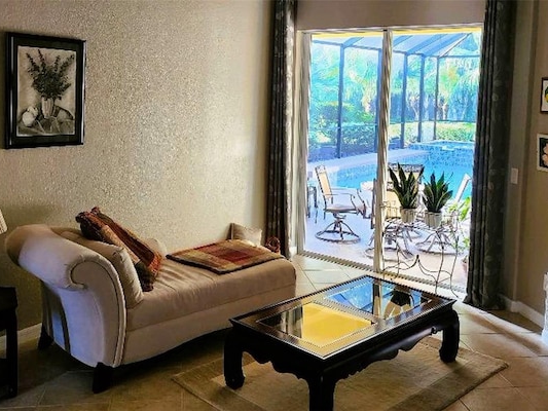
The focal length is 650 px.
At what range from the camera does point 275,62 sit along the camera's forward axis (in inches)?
247

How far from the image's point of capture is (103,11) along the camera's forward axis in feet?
15.0

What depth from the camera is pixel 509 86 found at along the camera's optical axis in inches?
203

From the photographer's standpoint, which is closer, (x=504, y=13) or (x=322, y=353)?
(x=322, y=353)

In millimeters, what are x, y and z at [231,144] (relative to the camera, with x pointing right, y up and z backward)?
(-387, 562, -5961)

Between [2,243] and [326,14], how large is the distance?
12.2 feet

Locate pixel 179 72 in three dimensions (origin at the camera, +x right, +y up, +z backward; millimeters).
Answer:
(-768, 1081, -5260)

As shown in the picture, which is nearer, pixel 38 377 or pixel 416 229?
pixel 38 377

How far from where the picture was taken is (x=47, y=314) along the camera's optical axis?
4.06 m

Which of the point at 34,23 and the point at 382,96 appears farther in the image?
the point at 382,96

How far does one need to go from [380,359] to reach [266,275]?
1270 millimetres

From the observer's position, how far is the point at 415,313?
12.7 ft

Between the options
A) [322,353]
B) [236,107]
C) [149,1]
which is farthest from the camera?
[236,107]

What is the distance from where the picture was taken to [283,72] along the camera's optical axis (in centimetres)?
628

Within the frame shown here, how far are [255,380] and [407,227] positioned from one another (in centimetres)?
280

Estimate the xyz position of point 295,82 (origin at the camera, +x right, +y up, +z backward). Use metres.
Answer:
(0.22, 1.24, -6.58)

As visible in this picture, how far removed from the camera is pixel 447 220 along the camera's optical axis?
5766mm

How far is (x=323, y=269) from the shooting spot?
21.0 ft

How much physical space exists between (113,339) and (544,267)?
325 centimetres

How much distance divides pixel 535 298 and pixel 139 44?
11.8 feet

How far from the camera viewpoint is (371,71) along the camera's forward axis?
246 inches

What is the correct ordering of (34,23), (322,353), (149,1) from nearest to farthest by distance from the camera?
(322,353) < (34,23) < (149,1)

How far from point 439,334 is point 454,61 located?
98.3 inches
